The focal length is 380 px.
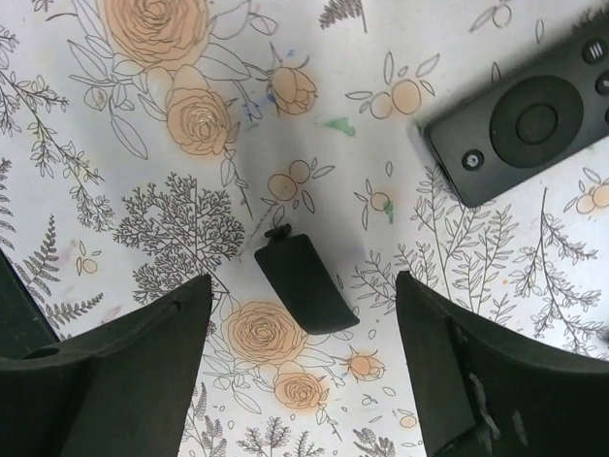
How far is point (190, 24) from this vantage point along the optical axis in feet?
0.460

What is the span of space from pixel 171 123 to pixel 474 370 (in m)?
0.138

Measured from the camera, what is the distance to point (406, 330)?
132 millimetres

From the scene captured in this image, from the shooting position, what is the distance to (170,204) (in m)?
0.168

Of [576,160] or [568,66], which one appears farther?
[576,160]

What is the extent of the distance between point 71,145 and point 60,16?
0.156 feet

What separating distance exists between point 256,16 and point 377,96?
5.3cm

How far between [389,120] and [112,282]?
149 mm

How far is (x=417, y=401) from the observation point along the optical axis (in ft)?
0.394

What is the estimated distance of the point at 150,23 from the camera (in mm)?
141

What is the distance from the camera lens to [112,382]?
7.4 centimetres

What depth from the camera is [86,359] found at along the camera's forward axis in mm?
68

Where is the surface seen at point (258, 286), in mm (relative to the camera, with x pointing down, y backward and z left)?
(28, -182, 22)

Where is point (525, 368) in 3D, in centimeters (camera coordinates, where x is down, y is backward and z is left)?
(2.3, -6.1, -3.6)

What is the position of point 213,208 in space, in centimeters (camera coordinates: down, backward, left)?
(-0.9, -16.7, 4.0)

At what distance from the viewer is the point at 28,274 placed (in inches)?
7.28

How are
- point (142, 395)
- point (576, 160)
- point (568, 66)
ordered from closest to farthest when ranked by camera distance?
point (142, 395), point (568, 66), point (576, 160)

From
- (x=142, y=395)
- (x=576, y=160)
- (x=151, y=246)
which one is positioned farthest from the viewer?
(x=151, y=246)

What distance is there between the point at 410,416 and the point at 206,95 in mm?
194

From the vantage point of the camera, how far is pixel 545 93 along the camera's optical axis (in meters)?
0.131

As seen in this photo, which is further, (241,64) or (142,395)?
(241,64)

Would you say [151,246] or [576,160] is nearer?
[576,160]

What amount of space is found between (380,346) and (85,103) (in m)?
0.172
